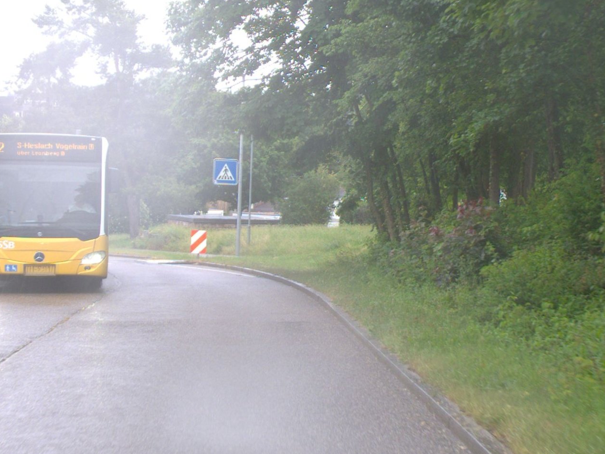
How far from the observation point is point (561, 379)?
12745mm

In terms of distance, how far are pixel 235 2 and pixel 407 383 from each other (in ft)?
79.9

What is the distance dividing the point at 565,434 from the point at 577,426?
0.76 feet

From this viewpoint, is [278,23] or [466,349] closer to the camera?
[466,349]

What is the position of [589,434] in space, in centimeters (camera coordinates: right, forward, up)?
(171, 978, -123)

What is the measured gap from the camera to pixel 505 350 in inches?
596

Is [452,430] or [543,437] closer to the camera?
[543,437]

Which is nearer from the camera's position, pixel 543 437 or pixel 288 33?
pixel 543 437

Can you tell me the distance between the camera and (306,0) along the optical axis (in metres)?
35.8

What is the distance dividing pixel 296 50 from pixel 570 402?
101ft

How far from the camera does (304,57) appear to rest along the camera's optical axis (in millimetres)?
34644

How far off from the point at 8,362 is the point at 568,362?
563 centimetres

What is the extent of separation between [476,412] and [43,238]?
20.4 m

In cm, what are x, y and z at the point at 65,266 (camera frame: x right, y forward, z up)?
(-446, 3078, -74)

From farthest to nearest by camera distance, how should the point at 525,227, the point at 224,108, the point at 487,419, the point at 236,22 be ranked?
1. the point at 224,108
2. the point at 236,22
3. the point at 525,227
4. the point at 487,419

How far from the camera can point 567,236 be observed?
24.2 metres

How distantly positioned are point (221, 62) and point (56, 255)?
23.3 ft

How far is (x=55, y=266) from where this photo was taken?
3074 centimetres

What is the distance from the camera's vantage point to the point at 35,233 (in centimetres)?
3066

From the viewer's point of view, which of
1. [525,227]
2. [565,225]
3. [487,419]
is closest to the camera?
[487,419]

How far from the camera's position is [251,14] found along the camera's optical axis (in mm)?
34146

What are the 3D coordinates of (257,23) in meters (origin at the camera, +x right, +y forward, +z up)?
(-1.01, 36.51, 4.52)

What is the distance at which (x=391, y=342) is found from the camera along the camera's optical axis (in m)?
17.5
